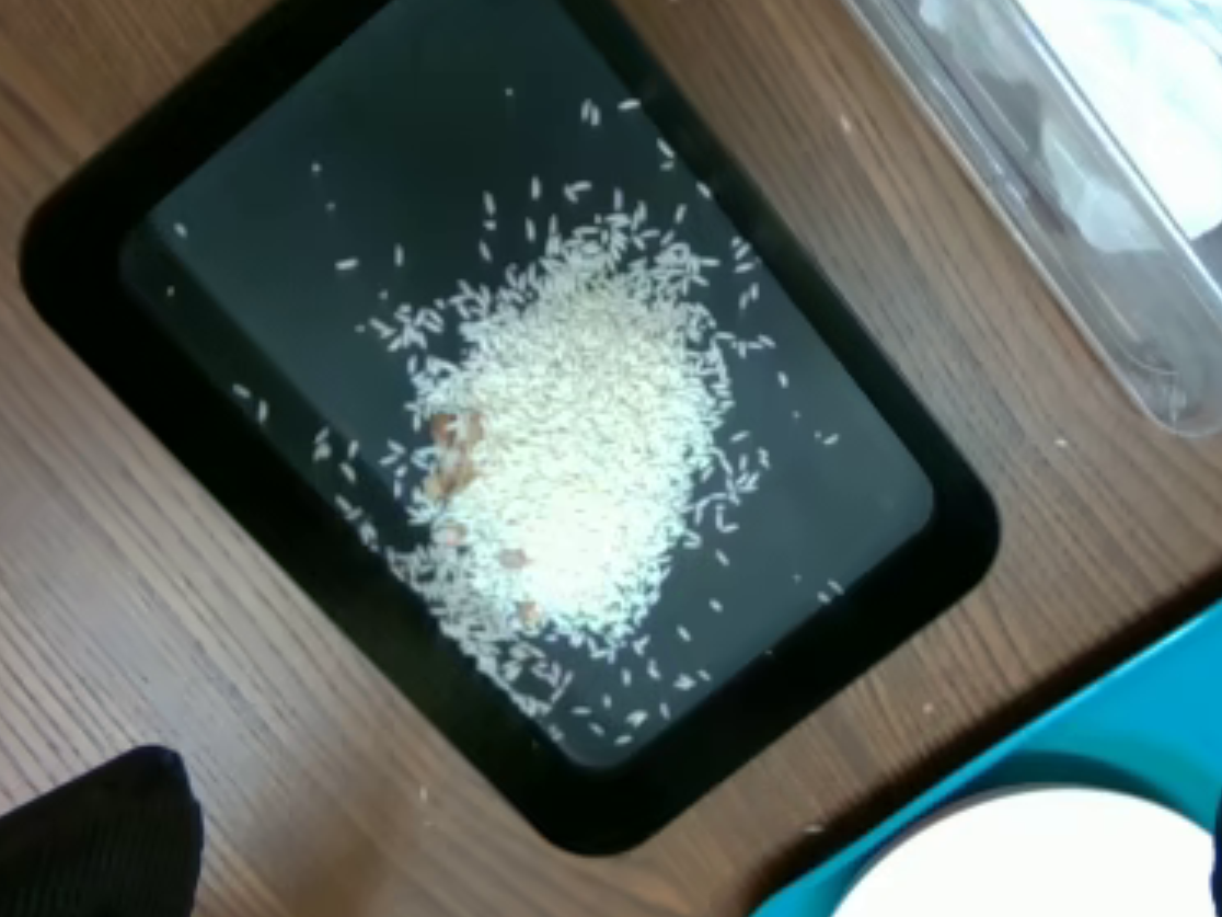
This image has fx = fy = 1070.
Looking at this picture, how long is the black tray near (392, 100)? Tell me briefly.

Lengthwise, the black tray near (392, 100) comes in at around 29.7cm.

Let's figure out how wide the black tray near (392, 100) is. Tell me briefly.

For the black tray near (392, 100), the width is 20.6cm.

What's the camera depth reading for the black tray near (392, 100)? Tell me briefly.

In this image, the depth of the black tray near (392, 100) is roughly 33.9cm.

